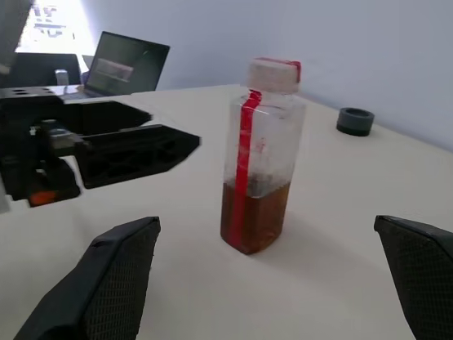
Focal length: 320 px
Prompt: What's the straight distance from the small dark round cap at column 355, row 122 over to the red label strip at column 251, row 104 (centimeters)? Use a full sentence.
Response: A string stretched from the small dark round cap at column 355, row 122 to the red label strip at column 251, row 104 would measure 41 centimeters.

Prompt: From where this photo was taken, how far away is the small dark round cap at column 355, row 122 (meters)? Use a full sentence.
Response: From the lens, the small dark round cap at column 355, row 122 is about 0.57 meters away.

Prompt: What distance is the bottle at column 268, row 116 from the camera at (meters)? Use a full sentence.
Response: Looking through the camera, the bottle at column 268, row 116 is about 0.22 meters away.

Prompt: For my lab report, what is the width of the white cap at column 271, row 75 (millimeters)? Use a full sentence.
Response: The white cap at column 271, row 75 is approximately 21 millimeters in width.

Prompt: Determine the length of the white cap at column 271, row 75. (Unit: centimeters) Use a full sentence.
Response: The overall length of the white cap at column 271, row 75 works out to 3 centimeters.

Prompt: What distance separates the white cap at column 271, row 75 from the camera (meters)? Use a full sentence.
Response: Along the camera's viewing axis, the white cap at column 271, row 75 is 0.21 meters out.

